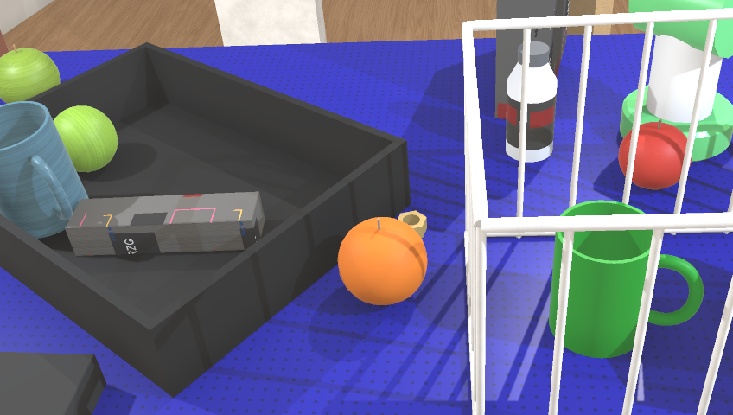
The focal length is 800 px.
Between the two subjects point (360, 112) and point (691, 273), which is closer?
point (691, 273)

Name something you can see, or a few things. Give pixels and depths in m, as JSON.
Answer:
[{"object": "bottle", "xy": [536, 105], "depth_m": 0.796}, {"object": "mug", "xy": [35, 171], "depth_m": 0.738}, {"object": "box", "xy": [166, 224], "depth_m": 0.741}]

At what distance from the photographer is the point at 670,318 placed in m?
0.61

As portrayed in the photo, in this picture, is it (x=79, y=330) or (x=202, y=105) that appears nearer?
(x=79, y=330)

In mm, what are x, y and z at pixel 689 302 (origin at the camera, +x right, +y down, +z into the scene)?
(237, 70, 592)

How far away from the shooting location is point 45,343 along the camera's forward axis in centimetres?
68.5

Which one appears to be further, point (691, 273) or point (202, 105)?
point (202, 105)

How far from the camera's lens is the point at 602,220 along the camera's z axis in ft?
1.37

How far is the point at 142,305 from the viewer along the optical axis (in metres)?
0.71

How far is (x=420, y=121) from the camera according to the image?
919 mm

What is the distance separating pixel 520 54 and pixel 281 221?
284 millimetres

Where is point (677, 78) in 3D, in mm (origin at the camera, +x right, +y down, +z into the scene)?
(303, -126, 784)

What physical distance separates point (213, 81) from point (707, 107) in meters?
0.52

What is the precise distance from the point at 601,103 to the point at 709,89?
146 mm

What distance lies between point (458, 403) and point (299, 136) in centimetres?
36.1

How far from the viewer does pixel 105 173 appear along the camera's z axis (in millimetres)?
882

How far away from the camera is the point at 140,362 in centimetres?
63.5

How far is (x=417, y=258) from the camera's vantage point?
655mm
